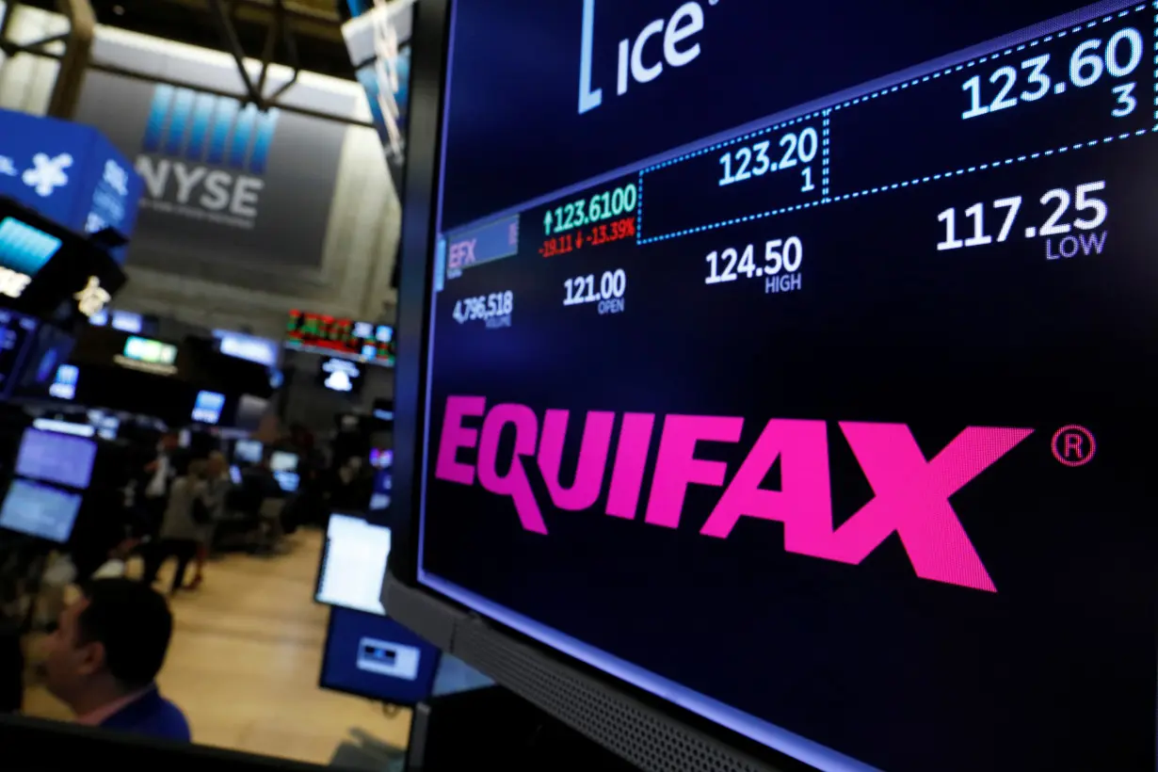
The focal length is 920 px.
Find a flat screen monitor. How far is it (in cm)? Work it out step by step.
Location: (377, 659)
Endpoints: (326, 639), (433, 681)
Apparent span = √((433 − 326)² + (681 − 639)²) = 115 px
Physical span ≈ 42.3 cm
Distance = focal length × physical span ÷ apparent span = 920 × 42.3 ÷ 115 = 338.4 cm
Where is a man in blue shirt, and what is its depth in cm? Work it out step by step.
Location: (115, 660)
Endpoints: (93, 581), (136, 732)
Apparent span = √((136 − 93)² + (732 − 581)²) = 157 px
Physical span ≈ 48.5 cm
Distance = focal length × physical span ÷ apparent span = 920 × 48.5 ÷ 157 = 284.2 cm
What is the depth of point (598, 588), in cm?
174.2
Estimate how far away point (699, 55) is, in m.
1.73
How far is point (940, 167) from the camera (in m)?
1.46
